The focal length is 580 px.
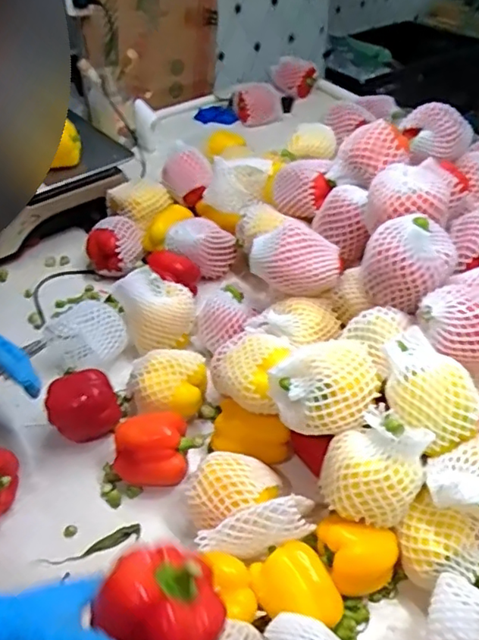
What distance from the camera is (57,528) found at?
66.3 centimetres

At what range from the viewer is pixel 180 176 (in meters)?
1.09

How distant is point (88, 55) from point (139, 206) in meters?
0.60

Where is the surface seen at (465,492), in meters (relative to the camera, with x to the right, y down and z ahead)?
(0.209, 0.159, 0.526)

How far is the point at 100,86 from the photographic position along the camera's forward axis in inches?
53.07

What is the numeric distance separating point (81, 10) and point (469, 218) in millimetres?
1072

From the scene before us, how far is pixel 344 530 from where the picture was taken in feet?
1.90

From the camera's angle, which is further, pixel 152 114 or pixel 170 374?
pixel 152 114

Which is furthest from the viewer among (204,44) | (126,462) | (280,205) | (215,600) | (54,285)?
(204,44)

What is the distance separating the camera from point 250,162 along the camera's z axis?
1.02 m

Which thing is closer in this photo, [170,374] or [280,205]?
[170,374]

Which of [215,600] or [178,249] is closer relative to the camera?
[215,600]

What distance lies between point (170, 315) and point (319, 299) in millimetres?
215

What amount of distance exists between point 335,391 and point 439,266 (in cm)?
20.8

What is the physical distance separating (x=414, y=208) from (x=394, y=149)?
0.16 metres

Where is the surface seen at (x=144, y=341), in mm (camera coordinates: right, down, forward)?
(-140, 32, 844)

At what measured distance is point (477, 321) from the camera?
620mm

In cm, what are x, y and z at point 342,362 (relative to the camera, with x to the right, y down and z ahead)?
(10.8, 4.4, 60.3)

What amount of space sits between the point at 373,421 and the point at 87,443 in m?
0.38

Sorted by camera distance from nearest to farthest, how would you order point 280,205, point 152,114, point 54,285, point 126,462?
point 126,462
point 280,205
point 54,285
point 152,114

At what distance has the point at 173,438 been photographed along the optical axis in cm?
68.1

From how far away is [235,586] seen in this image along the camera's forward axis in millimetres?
535

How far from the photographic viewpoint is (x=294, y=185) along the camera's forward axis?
2.978ft
